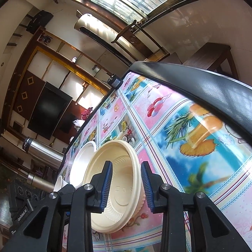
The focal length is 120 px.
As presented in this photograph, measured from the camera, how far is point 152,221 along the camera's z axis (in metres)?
0.11

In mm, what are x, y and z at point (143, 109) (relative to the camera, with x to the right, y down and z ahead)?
(39, -36, 261)

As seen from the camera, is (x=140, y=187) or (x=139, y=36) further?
(x=139, y=36)

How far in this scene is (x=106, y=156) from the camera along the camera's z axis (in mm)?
209

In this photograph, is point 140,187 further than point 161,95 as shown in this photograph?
No

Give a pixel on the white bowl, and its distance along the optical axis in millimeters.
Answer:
(84, 163), 317 millimeters

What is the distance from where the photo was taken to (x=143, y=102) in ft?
0.90

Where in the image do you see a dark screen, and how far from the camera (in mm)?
[49,110], 2152 mm

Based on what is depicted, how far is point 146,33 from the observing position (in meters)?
1.14

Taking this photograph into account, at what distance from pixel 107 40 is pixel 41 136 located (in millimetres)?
2617

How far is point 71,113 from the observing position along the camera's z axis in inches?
94.99

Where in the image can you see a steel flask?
[43, 151]

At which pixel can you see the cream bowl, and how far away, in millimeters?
(115, 194), 192 millimeters

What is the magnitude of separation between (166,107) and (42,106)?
104.19 inches

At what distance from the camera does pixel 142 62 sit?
47.1cm

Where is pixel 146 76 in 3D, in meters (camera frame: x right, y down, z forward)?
(0.065, -0.161, 0.362)

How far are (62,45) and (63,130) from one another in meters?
1.93

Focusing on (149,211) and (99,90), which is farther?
(99,90)

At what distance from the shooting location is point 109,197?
19.7cm

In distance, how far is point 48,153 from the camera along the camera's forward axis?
0.62 meters

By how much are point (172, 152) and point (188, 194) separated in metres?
0.08
